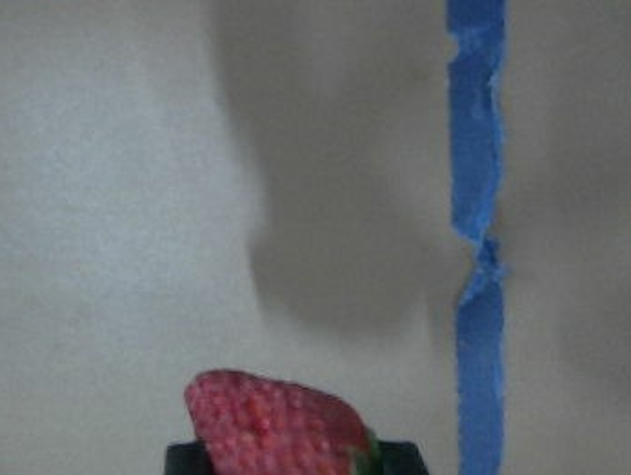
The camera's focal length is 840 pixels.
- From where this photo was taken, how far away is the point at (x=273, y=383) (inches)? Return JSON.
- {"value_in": 5.8}
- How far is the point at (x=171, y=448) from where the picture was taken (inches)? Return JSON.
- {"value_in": 6.2}
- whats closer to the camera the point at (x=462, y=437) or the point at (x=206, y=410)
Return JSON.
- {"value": "point at (x=206, y=410)"}
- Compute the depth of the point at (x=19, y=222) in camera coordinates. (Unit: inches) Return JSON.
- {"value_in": 6.6}
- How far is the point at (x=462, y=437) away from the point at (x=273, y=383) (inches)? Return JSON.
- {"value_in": 2.5}
